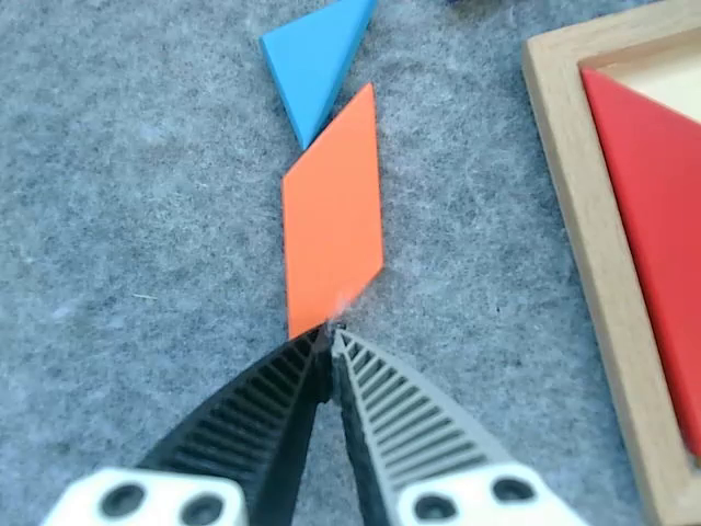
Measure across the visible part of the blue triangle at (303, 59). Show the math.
Real size ≈ 2.5 cm
Edges: (258, 40), (345, 77)
Apparent size = sqrt((345 - 258)^2 + (77 - 40)^2) = 95 px
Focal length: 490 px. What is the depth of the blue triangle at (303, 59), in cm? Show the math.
Distance = focal length * real size / apparent size = 490 * 2.5 / 95 = 12.9 cm
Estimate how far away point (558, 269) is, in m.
0.13
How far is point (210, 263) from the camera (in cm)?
13.6
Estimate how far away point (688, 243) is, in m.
0.11
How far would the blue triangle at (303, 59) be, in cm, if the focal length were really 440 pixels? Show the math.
Distance = focal length * real size / apparent size = 440 * 2.5 / 95 = 11.6 cm
